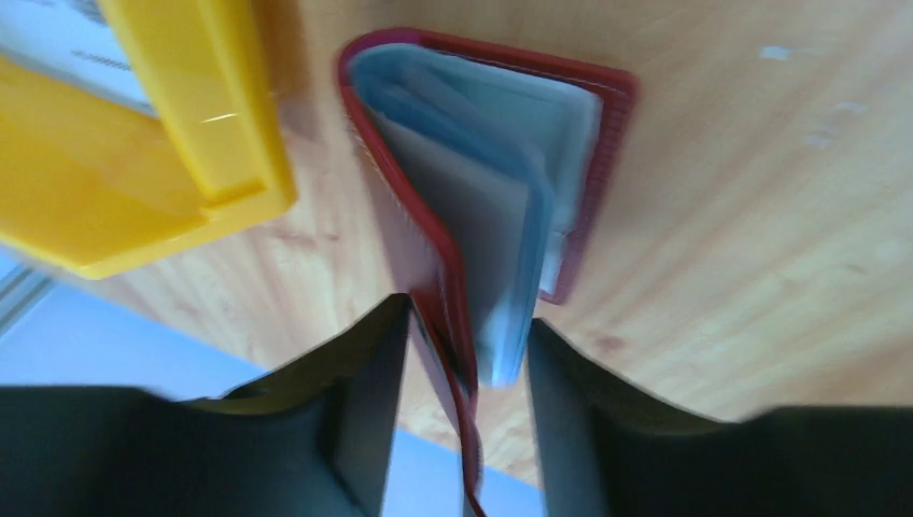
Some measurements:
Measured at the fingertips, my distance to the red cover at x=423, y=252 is 4 centimetres.
